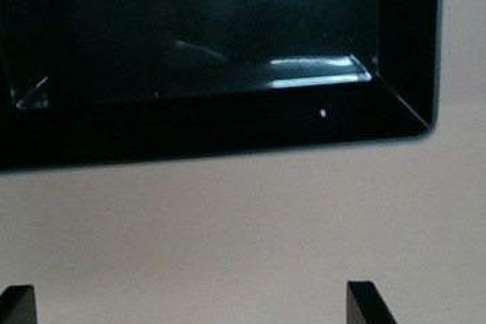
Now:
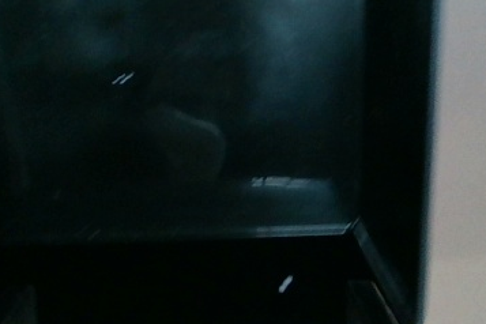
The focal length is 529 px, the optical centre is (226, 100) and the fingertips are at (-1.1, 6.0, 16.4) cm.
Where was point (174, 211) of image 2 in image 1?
[223, 71]
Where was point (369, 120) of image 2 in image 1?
out of view
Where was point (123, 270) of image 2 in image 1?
[187, 114]
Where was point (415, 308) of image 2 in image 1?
[431, 119]
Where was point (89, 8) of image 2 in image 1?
out of view
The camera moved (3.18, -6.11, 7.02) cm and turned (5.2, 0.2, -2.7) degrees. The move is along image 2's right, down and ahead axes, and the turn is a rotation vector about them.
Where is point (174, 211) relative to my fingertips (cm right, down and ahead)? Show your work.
In image 1: (223, 71)
Lens distortion: small
Without the rotation = (223, 71) rotated by (-5.2, -0.2, 2.7) degrees = (221, 119)
Parallax in y = 119 - 211 = -92 px
Pixels from centre = 119 - 100 = 19 px
Depth = (focal length × move down - pixels from centre × move ahead) / parallax = (529 × (-6.11) - 19 × 7.02) / (-92) = (-3232.19 - 133.38) / (-92) = -3365.57 / (-92) = 36.6 cm
Right of the camera = (x - centre x) × depth / focal length = (174 - 226) × 36.6 / 529 = -3.6 cm
Down from the camera = (y - centre y) × depth / focal length = (211 - 100) × 36.6 / 529 = 7.7 cm
From the fingertips = (right, down, depth) - fingertips = (-3.6, 7.7, 36.6) - (-1.1, 6.0, 16.4) = (-2.5, 1.7, 20.2) cm
Between the fingers? no
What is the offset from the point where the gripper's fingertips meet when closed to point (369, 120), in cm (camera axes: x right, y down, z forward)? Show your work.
In image 1: out of view, so can't triangulate
Depth by eye ≈ 33.5 cm
Right of the camera = (x - centre x) × depth / focal length = (369 - 226) × 33.5 / 529 = 9.1 cm
Down from the camera = (y - centre y) × depth / focal length = (120 - 100) × 33.5 / 529 = 1.3 cm
From the fingertips = (right, down, depth) - fingertips = (9.1, 1.3, 33.5) - (-1.1, 6.0, 16.4) = (10.2, -4.7, 17.1) cm
Between the fingers? no
